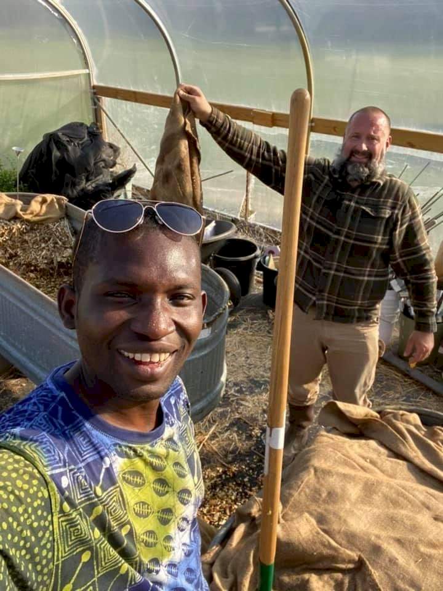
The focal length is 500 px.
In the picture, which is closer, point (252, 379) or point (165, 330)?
point (165, 330)

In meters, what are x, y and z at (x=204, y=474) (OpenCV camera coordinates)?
(-0.11, 1.19, 3.32)

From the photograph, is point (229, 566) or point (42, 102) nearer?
point (229, 566)

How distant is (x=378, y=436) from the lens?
8.48 ft

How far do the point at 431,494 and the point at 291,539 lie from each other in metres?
0.69

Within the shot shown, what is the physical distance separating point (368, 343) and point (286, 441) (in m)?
1.05

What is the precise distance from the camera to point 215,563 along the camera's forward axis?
2059mm

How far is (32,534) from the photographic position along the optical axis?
864 mm

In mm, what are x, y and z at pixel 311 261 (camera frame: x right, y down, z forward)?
(544, -208, 3027)

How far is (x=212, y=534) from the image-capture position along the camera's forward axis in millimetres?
2412

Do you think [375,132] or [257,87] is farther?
[257,87]

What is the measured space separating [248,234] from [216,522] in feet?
16.7

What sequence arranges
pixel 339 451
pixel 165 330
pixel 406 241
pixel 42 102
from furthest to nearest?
pixel 42 102, pixel 406 241, pixel 339 451, pixel 165 330

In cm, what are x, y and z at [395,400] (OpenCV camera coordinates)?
(151, 91, 430)

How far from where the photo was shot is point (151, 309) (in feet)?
3.39

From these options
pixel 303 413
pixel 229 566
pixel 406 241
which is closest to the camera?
pixel 229 566

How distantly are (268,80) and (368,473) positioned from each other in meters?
5.56

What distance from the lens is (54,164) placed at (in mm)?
6535

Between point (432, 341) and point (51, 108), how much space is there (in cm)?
790

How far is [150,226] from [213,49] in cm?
674

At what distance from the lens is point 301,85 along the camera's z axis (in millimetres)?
6281

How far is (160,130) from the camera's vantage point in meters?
8.34

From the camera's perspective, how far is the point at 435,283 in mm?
2963
